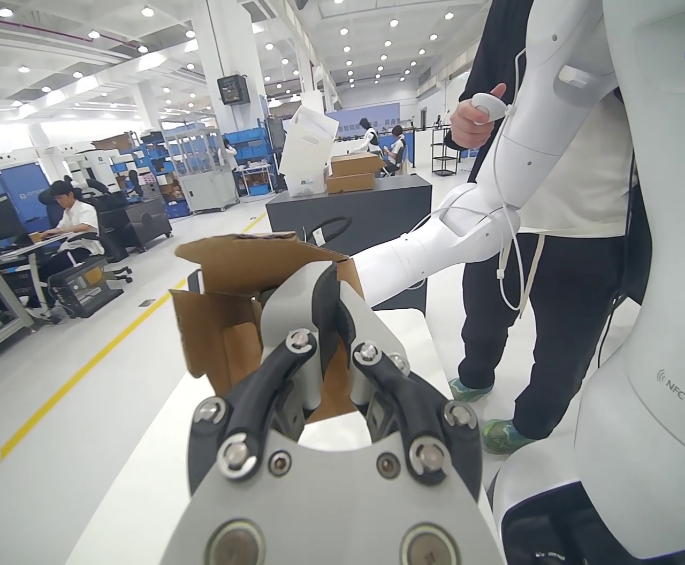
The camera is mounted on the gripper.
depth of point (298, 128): 3.6ft
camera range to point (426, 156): 20.6ft
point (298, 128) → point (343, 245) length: 1.8ft
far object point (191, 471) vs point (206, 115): point (206, 115)
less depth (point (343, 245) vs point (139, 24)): point (343, 245)
